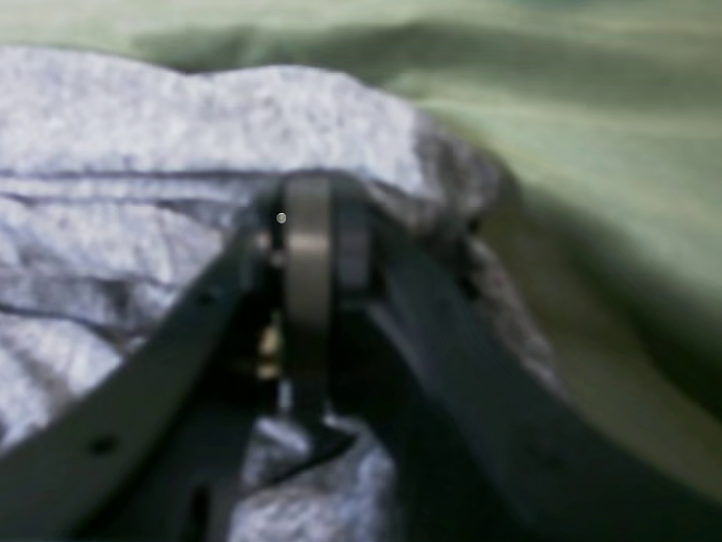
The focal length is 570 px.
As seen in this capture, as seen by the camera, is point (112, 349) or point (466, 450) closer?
point (466, 450)

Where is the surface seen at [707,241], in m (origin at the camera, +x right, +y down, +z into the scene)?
(0.078, -0.007, 0.135)

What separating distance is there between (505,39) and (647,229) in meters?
0.058

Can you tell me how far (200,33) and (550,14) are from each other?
9.3 cm

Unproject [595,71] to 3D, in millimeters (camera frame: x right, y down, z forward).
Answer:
(58, -49, 144)

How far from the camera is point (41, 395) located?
0.416 feet

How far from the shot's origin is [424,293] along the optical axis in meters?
0.088

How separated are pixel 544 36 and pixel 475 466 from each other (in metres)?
0.120

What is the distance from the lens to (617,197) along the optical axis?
0.456ft

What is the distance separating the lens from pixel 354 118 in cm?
12.0

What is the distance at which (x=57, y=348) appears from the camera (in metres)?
0.132

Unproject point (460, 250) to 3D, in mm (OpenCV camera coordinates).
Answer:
(20, -4, 121)

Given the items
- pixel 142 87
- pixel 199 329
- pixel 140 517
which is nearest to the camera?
pixel 140 517

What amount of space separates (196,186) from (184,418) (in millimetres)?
74

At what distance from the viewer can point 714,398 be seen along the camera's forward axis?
0.436ft

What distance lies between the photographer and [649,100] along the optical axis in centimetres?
14.1

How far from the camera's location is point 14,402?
12.7 cm

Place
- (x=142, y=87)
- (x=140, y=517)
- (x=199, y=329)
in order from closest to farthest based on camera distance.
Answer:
1. (x=140, y=517)
2. (x=199, y=329)
3. (x=142, y=87)

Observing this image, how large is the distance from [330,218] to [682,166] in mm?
90

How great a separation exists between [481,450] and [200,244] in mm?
85

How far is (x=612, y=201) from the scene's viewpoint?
13.9 centimetres

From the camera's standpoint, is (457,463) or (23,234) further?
(23,234)

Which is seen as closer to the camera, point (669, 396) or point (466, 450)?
point (466, 450)
